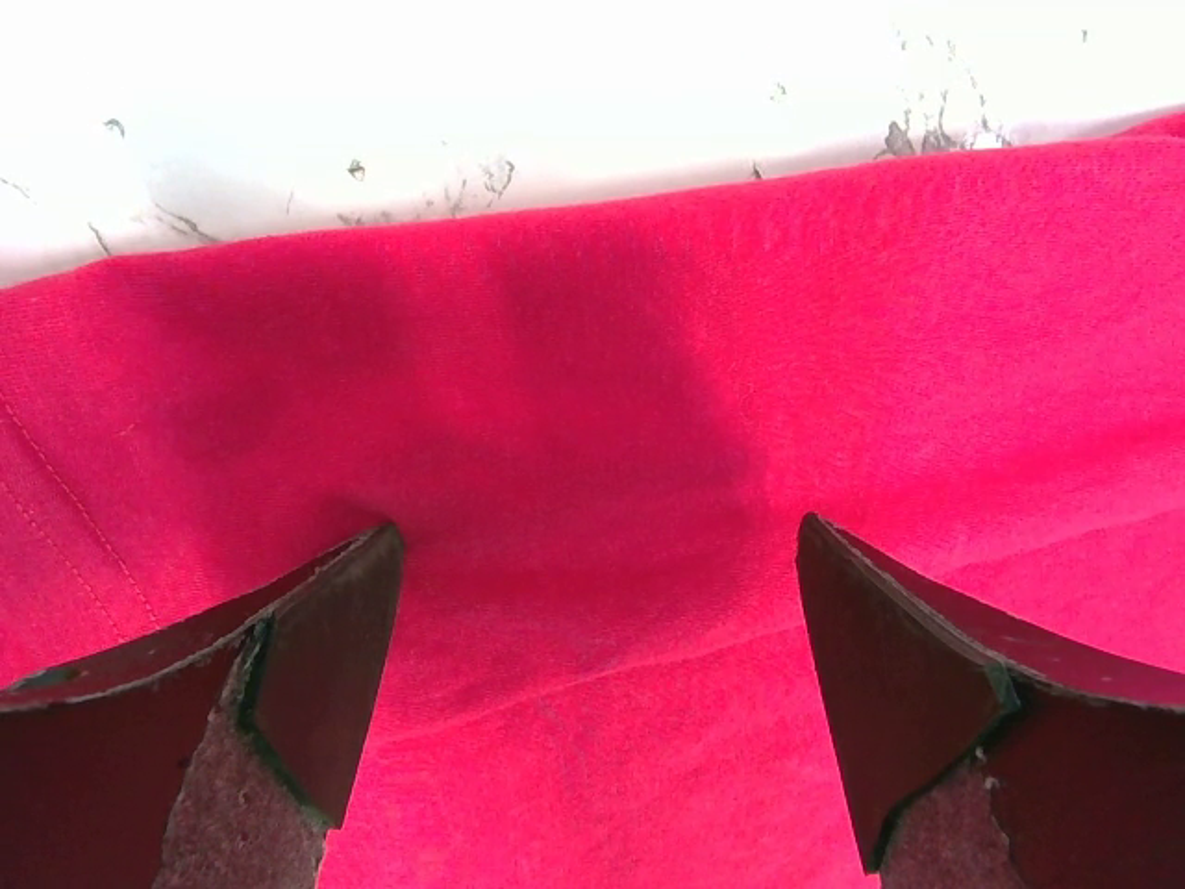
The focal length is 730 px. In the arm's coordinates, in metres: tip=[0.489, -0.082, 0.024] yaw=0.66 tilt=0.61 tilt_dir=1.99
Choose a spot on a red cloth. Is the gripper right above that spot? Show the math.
Red cloth: pixel (598, 406)
Spot straight below the gripper: (594, 535)
Gap right in the picture ≈ 0.001 m
Gap up in the picture ≈ 0.028 m
Picture right, in the arm's axes = (cos(yaw), sin(yaw)) = (cos(0.66), sin(0.66)) = (0.790, 0.613)
Picture up, in the arm's axes = (-sin(yaw), cos(yaw)) = (-0.613, 0.790)
Move = gap right × picture right + gap up × picture up = 0.001 × (0.790, 0.613) + 0.028 × (-0.613, 0.790) = (-0.016, 0.023) m
Target = tip + move = (0.489, -0.082) + (-0.016, 0.023) = (0.473, -0.059) m
Length of the move = √((-0.016)² + 0.023²) = 0.028 m
Lined up (within 0.02 m)? 0.028 ≥ 0.02, so no
